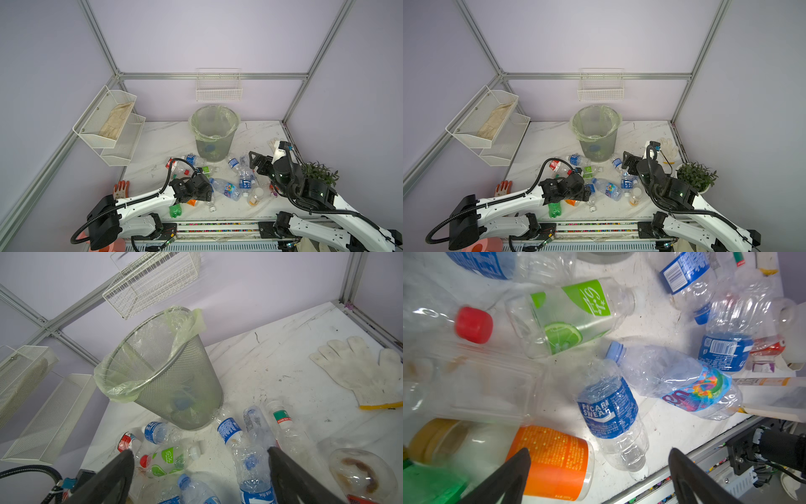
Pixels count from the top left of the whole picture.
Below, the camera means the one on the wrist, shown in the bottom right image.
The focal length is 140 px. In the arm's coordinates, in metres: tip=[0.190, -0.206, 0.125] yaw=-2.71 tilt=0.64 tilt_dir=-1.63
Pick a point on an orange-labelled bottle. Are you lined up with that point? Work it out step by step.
Orange-labelled bottle: pixel (553, 461)
Going straight down, the gripper lands at: (572, 422)
Offset right in the image ≈ -0.027 m
Offset up in the image ≈ -0.023 m
Image right, in the arm's axes = (cos(yaw), sin(yaw)) = (cos(-2.71), sin(-2.71)) = (-0.908, -0.418)
Image up, in the arm's axes = (-sin(yaw), cos(yaw)) = (0.418, -0.908)
Move = offset right × image right + offset up × image up = -0.027 × (-0.908, -0.418) + (-0.023) × (0.418, -0.908) = (0.015, 0.032) m
New position = tip + move = (0.190, -0.206) + (0.015, 0.032) = (0.205, -0.174) m
Distance to move = √(0.015² + 0.032²) = 0.035 m
Lined up (within 0.02 m)? 0.035 ≥ 0.02, so no
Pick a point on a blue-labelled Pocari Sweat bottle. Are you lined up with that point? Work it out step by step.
Blue-labelled Pocari Sweat bottle: pixel (607, 409)
Going straight down, the gripper lands at: (572, 422)
Offset right in the image ≈ 0.026 m
Offset up in the image ≈ 0.023 m
Image right, in the arm's axes = (cos(yaw), sin(yaw)) = (cos(-2.71), sin(-2.71)) = (-0.908, -0.418)
Image up, in the arm's axes = (-sin(yaw), cos(yaw)) = (0.418, -0.908)
Move = offset right × image right + offset up × image up = 0.026 × (-0.908, -0.418) + 0.023 × (0.418, -0.908) = (-0.014, -0.032) m
New position = tip + move = (0.190, -0.206) + (-0.014, -0.032) = (0.176, -0.238) m
Distance to move = √((-0.014)² + (-0.032)²) = 0.035 m
Lined up (within 0.02 m)? 0.035 ≥ 0.02, so no
